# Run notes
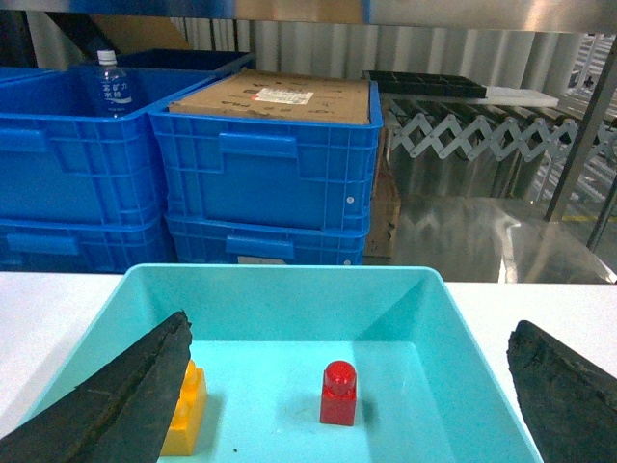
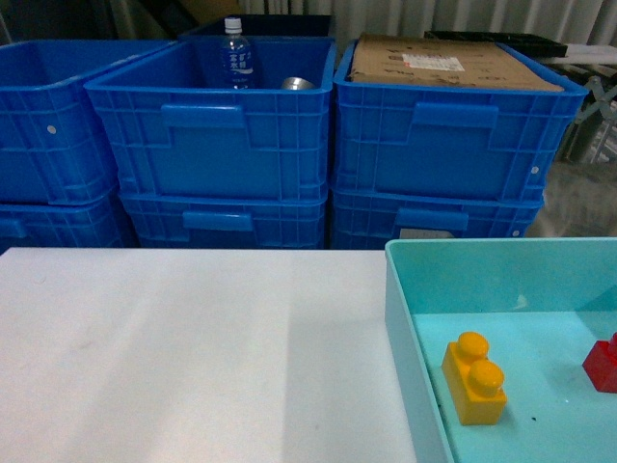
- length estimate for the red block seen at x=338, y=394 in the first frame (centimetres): 5.9
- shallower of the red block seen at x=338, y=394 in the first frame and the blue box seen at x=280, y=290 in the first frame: red block
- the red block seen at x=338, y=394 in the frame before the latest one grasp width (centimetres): 3.0
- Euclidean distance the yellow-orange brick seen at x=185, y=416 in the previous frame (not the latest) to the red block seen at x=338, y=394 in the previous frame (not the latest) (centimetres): 12.7
